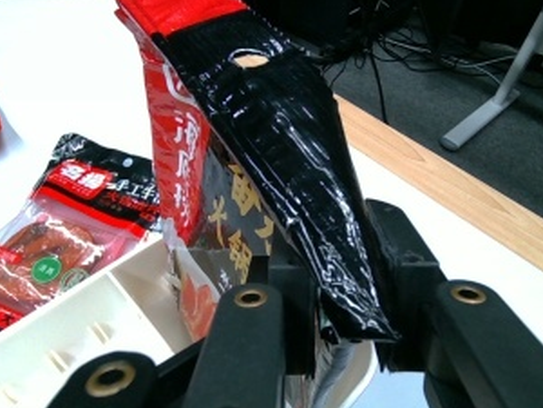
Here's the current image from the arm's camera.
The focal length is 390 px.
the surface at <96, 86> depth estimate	0.417m
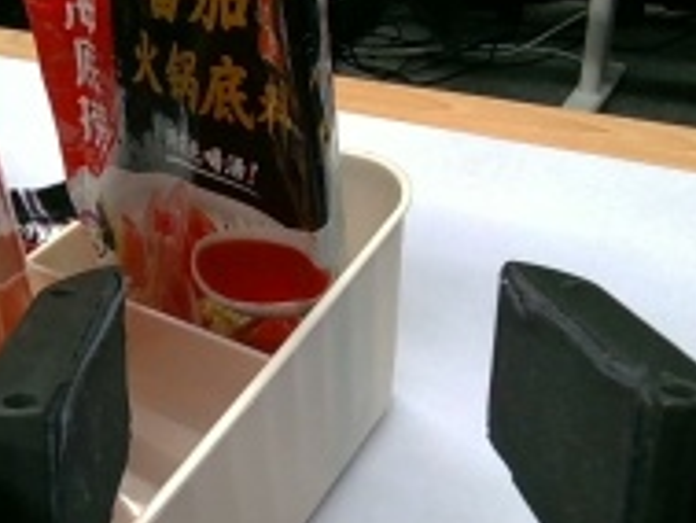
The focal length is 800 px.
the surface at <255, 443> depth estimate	0.193m
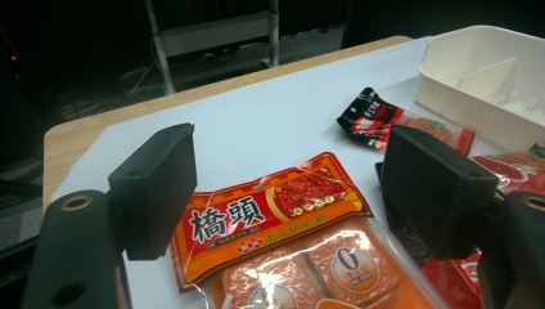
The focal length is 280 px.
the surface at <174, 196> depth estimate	0.087m
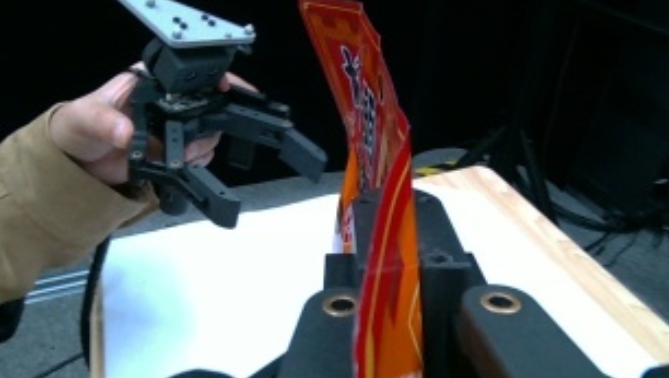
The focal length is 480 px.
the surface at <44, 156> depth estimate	0.364m
